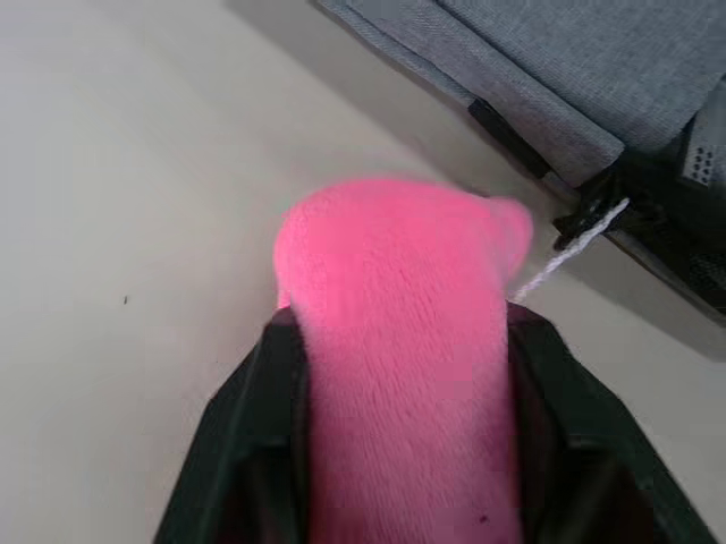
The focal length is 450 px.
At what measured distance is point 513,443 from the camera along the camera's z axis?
69 mm

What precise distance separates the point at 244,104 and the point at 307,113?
21mm

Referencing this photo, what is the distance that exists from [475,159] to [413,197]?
6.5 centimetres

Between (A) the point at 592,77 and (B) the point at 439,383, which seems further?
(A) the point at 592,77

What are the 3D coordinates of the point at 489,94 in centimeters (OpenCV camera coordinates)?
(3.6, -5.0, 12.5)

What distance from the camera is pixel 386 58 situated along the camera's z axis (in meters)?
0.15

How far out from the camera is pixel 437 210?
0.09 m

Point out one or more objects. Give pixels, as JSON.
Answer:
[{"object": "thin white cord", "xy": [562, 255]}]

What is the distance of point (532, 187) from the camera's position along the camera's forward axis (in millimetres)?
138

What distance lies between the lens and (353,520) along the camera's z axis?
0.06 m

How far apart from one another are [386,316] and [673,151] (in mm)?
91

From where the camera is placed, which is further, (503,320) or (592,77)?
(592,77)

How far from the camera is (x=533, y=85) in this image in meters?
0.11

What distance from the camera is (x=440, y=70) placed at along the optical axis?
5.40 inches

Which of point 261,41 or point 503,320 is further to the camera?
point 261,41

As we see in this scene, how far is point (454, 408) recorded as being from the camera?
0.221 ft

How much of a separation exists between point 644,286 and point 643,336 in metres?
0.01

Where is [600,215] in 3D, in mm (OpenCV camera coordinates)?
(64, -15, 119)
